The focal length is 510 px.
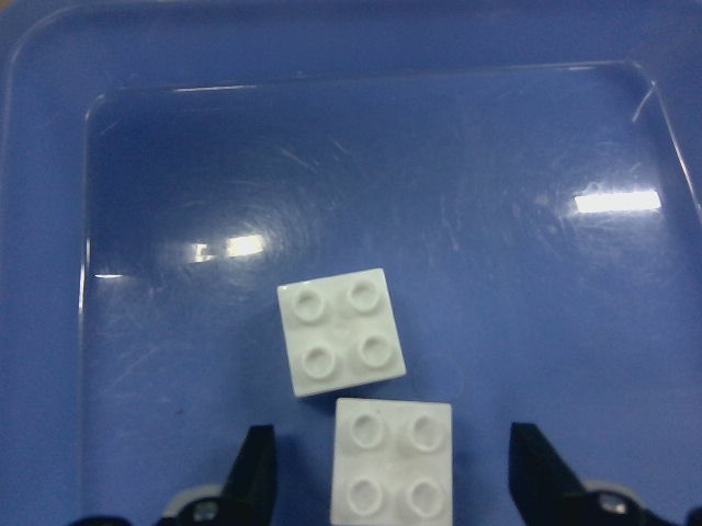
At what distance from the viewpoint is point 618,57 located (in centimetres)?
20.3

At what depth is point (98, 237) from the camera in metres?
0.169

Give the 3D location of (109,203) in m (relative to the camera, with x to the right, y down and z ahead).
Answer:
(-0.083, -0.020, 0.173)

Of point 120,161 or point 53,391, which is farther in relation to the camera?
point 120,161

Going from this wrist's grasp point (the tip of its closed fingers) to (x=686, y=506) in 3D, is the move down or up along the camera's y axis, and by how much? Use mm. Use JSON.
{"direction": "down", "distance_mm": 19}

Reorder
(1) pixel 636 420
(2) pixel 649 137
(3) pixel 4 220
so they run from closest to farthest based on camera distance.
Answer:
1. (3) pixel 4 220
2. (1) pixel 636 420
3. (2) pixel 649 137

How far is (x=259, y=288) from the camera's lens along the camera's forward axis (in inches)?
6.60

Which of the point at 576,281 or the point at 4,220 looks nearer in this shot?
the point at 4,220

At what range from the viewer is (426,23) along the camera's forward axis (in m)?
0.181

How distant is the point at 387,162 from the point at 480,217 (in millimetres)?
39

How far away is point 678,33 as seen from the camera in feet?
0.620

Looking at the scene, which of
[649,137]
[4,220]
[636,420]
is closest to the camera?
[4,220]

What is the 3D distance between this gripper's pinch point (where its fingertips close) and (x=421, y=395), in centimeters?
1.9

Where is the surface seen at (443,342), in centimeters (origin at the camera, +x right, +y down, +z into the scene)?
(3.0, 2.6, 16.7)

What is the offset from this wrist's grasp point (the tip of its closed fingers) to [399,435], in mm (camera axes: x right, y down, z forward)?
(1, -11, -21)

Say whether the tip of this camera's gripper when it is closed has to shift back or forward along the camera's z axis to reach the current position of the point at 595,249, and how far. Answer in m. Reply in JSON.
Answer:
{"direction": "forward", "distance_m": 0.021}

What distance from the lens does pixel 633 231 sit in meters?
0.184

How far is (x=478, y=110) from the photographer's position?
0.194 m

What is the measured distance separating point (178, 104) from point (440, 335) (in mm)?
124

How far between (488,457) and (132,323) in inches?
4.69

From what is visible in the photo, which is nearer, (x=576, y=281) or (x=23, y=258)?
(x=23, y=258)

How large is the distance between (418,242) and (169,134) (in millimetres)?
96

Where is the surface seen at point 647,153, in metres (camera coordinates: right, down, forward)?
(0.112, -0.042, 0.194)

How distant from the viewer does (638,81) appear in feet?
0.666

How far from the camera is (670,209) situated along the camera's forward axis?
7.38 inches

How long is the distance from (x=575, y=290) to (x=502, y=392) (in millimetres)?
45

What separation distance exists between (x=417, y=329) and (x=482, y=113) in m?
0.087
